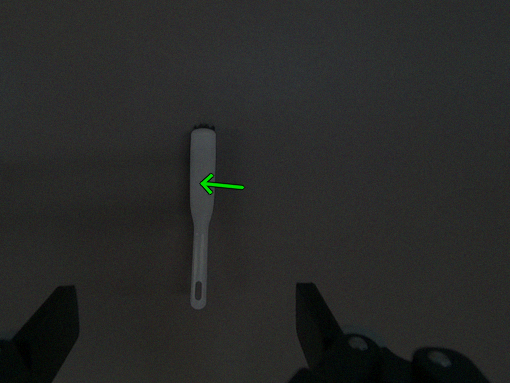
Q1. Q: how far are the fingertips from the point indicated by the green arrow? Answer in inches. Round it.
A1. The distance from the fingertips to the point indicated by the green arrow is 16in.

